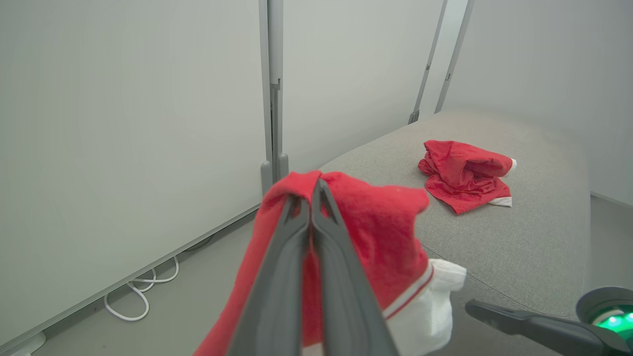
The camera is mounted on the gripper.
- Depth reading at the point at [441, 250] in cm? Number only.
= 40.5
- What is the depth value of the point at [224, 158] in cm? Number only.
= 69.3
- distance camera the point at [375, 63]
Use cm. Number only.
= 103.3
- does the point at [256, 134] sit closer to the lens than the point at [60, 133] does
= No
- For my depth test, please say which of the point at [463, 256] and the point at [471, 35] is the farther object.
= point at [471, 35]
